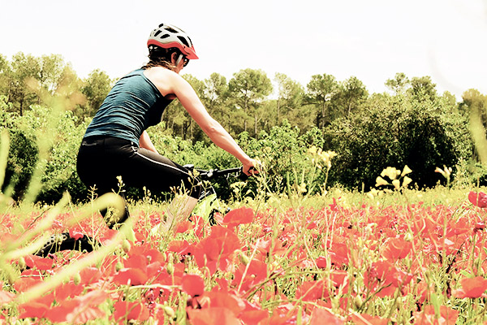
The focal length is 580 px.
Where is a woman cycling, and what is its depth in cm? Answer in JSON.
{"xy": [140, 113], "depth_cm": 329.1}
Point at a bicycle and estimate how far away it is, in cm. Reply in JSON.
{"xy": [200, 210], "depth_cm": 321.4}
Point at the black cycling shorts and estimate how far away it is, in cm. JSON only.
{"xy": [130, 167], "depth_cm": 313.8}
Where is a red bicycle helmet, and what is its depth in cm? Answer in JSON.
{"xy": [172, 40], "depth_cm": 346.2}
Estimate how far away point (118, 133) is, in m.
3.166
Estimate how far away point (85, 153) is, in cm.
315.5
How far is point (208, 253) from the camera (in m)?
1.782
